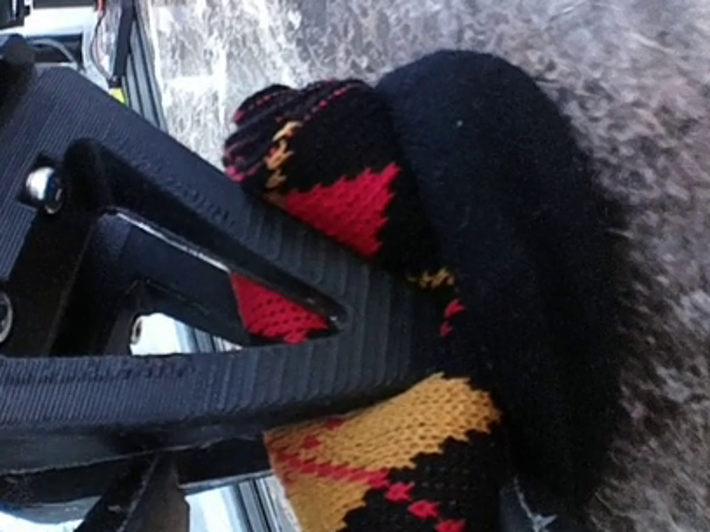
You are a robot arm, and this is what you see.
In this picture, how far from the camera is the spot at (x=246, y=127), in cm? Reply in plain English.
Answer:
The distance from the camera to the spot at (x=246, y=127) is 9.4 cm.
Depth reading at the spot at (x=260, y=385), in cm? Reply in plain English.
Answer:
Measured from the camera, the spot at (x=260, y=385) is 7.5 cm away.
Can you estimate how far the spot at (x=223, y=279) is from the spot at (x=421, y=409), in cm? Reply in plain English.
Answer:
The estimated distance from the spot at (x=223, y=279) to the spot at (x=421, y=409) is 5.8 cm.
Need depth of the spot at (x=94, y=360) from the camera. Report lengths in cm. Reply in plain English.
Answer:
The spot at (x=94, y=360) lies at roughly 6.7 cm from the camera.
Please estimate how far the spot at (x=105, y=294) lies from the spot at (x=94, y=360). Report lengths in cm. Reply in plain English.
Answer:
In the real scene, the spot at (x=105, y=294) and the spot at (x=94, y=360) are separated by 4.4 cm, point to point.
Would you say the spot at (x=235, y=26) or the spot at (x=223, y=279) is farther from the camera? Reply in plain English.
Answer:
For the spot at (x=235, y=26) versus the spot at (x=223, y=279), the deeper object is the spot at (x=235, y=26).
